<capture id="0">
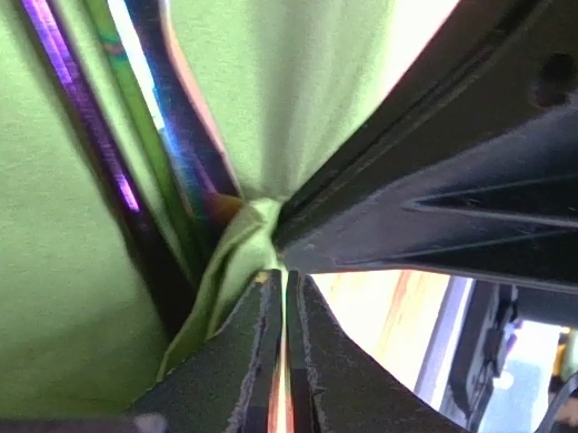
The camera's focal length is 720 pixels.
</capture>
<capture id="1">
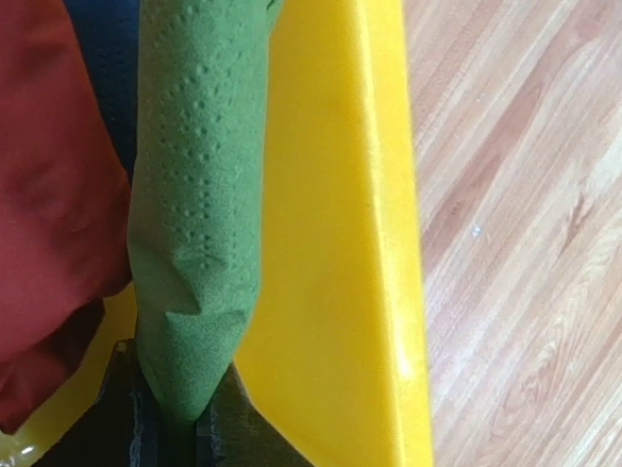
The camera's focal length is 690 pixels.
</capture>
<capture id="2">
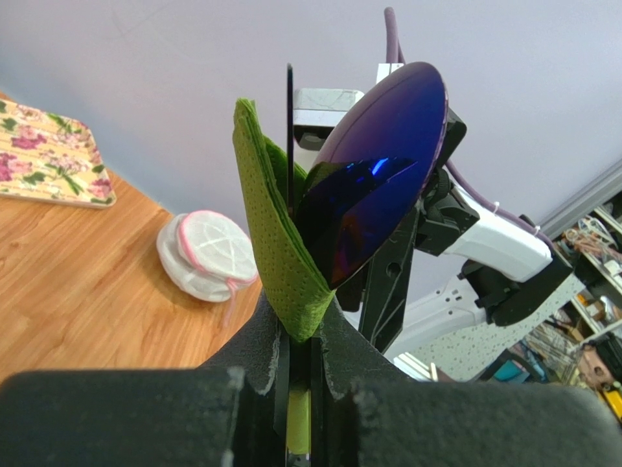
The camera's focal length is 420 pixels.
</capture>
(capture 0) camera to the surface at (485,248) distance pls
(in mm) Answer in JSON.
{"estimate_mm": 161}

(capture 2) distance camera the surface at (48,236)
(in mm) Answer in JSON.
{"estimate_mm": 571}

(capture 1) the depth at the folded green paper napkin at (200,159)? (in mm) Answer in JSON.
{"estimate_mm": 83}

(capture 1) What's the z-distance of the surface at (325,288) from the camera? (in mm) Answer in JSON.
{"estimate_mm": 130}

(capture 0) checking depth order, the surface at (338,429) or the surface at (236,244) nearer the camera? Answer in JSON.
{"estimate": "surface at (338,429)"}

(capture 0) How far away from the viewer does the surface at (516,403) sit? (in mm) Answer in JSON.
{"estimate_mm": 532}

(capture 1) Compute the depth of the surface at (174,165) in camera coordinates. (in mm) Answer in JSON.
{"estimate_mm": 83}

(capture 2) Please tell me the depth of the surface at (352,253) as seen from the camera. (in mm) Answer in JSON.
{"estimate_mm": 93}

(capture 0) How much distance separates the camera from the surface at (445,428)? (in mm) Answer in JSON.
{"estimate_mm": 79}

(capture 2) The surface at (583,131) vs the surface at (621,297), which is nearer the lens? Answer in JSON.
{"estimate": "surface at (583,131)"}

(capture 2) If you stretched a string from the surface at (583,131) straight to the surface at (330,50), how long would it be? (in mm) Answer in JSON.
{"estimate_mm": 458}

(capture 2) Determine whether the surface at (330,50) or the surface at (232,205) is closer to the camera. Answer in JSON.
{"estimate": "surface at (330,50)"}

